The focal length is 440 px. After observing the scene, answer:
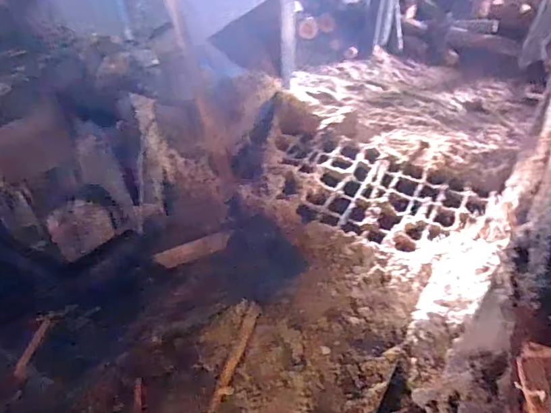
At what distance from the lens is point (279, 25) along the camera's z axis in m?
1.880

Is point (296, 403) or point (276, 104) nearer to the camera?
point (296, 403)

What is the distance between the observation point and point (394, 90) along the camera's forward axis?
7.602 ft

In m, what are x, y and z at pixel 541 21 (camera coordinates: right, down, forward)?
(1.276, -0.888, 2.111)

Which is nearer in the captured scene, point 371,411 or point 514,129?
point 371,411

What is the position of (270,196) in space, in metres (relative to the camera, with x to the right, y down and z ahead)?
(-0.020, -0.042, 1.784)

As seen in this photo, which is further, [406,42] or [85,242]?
[406,42]

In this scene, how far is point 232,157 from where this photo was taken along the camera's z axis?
73.75 inches

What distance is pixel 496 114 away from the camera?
2.146m

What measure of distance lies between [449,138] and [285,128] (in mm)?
760

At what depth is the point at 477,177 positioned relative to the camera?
185.3 centimetres

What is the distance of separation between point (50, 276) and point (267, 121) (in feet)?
3.665

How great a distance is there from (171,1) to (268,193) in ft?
2.952

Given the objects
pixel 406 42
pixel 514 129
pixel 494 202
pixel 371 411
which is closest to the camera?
pixel 371 411

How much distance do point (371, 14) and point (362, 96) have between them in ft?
1.612

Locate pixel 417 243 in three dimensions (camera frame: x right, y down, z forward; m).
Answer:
(0.528, 0.137, 1.636)

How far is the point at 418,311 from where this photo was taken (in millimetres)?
1372

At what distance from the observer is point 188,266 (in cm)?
151.8

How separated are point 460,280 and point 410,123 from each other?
106.2 centimetres

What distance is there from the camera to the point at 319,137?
6.803ft

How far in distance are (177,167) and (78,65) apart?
57.0 centimetres

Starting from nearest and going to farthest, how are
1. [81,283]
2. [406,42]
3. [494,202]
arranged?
[81,283]
[494,202]
[406,42]

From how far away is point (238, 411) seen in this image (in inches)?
48.98
